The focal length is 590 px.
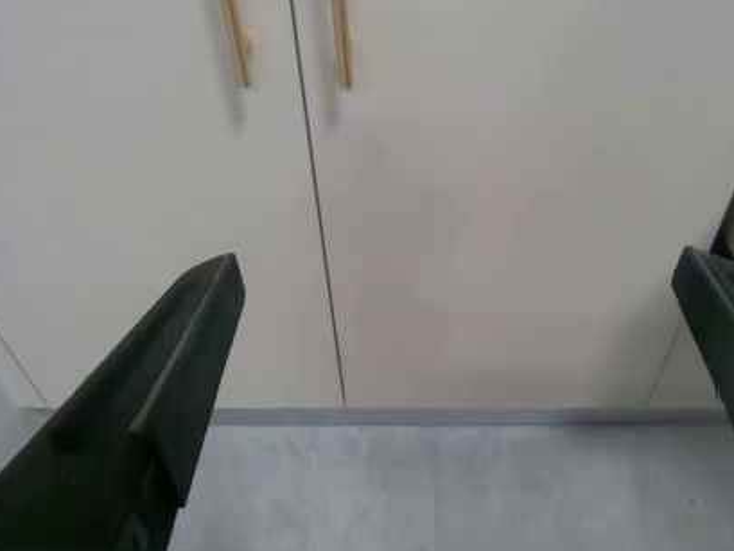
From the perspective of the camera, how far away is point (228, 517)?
0.79 meters

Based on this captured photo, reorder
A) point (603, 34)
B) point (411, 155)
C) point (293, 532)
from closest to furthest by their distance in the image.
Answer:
point (603, 34), point (411, 155), point (293, 532)

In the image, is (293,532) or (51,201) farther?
(293,532)

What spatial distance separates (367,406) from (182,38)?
49.5 cm

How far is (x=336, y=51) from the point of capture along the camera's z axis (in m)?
0.46

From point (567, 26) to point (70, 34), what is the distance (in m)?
0.38

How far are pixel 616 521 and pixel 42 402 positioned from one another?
2.601ft

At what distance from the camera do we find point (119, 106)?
51.5 cm

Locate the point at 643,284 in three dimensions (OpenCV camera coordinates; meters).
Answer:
(0.304, 0.010, 0.626)

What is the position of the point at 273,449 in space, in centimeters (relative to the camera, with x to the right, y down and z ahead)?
(-13.7, 25.7, 87.4)

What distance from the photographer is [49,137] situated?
539mm

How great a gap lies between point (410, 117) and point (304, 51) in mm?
101

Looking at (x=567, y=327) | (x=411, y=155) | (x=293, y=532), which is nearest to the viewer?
(x=411, y=155)

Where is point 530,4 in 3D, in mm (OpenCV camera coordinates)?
(123, -204, 442)

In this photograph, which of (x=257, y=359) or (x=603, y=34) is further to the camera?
(x=257, y=359)

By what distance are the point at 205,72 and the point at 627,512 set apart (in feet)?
2.46

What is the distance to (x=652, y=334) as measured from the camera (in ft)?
2.23

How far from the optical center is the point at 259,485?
831 mm

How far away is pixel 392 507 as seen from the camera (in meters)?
0.80

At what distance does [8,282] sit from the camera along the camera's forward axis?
66.3 cm

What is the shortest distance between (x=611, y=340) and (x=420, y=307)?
23.9cm

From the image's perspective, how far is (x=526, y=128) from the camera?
0.51m

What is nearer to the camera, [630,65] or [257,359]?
[630,65]
